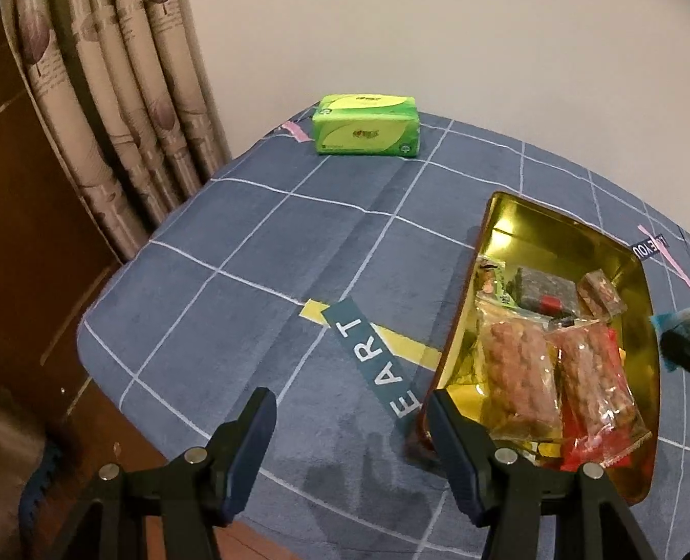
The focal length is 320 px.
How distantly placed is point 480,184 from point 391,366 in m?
0.262

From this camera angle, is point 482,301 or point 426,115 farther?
point 426,115

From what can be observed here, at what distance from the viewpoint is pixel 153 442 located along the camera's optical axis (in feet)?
0.600

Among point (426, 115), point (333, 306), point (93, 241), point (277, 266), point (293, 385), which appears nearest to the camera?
point (293, 385)

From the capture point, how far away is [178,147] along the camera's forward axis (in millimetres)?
671

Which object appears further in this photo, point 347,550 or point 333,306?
point 333,306

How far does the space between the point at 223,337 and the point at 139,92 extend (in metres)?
0.688

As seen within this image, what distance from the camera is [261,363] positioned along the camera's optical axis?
0.221 metres

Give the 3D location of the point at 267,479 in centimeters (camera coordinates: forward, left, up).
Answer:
(16.7, 5.1, -12.6)

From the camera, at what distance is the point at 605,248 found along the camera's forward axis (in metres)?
0.233

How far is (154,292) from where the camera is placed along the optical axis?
0.895ft

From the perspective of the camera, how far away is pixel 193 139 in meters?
0.707

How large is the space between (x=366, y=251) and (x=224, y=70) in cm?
65.9

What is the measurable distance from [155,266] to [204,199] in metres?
0.112

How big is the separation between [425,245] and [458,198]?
0.092m

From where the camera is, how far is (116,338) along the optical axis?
0.791ft

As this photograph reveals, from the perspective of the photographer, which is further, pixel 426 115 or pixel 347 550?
pixel 426 115

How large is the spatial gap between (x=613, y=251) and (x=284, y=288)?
12.72 inches

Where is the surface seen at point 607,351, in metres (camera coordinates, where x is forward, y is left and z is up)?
(0.154, -0.177, -0.043)

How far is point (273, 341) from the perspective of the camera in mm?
232

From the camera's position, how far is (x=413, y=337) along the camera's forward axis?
0.229 m

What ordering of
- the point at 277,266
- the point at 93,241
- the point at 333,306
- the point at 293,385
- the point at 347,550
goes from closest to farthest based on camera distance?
1. the point at 347,550
2. the point at 293,385
3. the point at 333,306
4. the point at 277,266
5. the point at 93,241

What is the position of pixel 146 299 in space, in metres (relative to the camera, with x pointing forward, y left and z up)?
(0.268, 0.197, -0.015)
